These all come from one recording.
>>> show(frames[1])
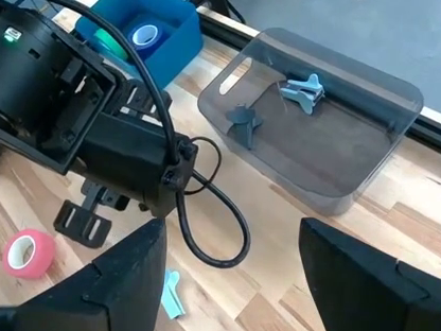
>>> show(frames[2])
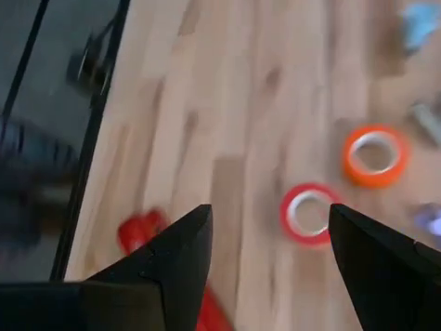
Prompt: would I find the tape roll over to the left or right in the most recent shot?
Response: right

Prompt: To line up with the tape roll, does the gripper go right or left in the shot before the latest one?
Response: left

